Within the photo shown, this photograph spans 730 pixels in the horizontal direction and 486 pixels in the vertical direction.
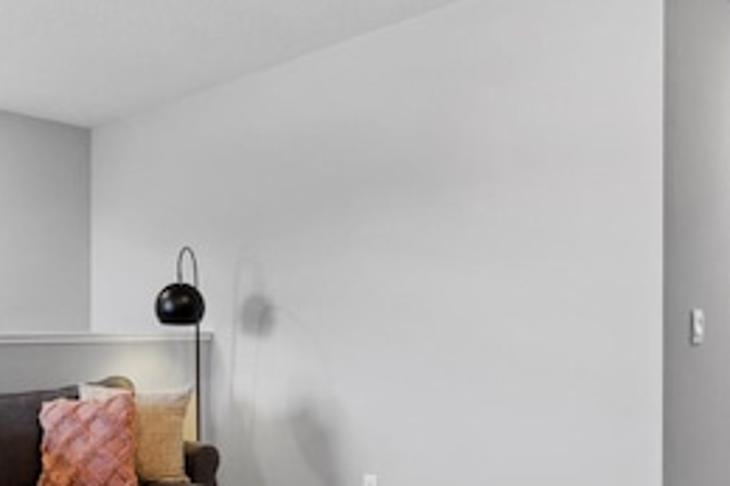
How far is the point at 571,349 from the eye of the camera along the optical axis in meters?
3.10

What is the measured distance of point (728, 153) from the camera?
3.60m

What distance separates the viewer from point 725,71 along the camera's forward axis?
142 inches

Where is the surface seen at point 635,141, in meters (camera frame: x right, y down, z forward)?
(0.88, -0.32, 3.01)

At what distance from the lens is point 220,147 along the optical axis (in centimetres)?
444

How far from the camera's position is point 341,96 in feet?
12.8

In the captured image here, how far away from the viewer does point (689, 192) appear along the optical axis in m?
3.18

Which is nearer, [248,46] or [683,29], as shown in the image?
[683,29]

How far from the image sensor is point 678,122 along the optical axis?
10.2 ft

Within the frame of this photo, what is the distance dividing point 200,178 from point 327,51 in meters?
1.05

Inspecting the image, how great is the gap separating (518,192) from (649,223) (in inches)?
20.1

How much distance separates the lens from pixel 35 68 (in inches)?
161

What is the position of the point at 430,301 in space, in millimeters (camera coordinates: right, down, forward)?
(250, 254, 3495)

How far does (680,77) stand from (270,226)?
190 cm

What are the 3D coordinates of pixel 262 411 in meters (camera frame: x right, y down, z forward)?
(-0.53, 0.86, 4.09)

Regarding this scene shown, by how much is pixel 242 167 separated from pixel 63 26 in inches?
45.3

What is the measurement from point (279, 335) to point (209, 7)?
5.12 feet

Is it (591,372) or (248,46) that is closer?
(591,372)

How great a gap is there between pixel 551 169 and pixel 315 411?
1.53 m

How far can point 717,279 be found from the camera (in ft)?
11.3
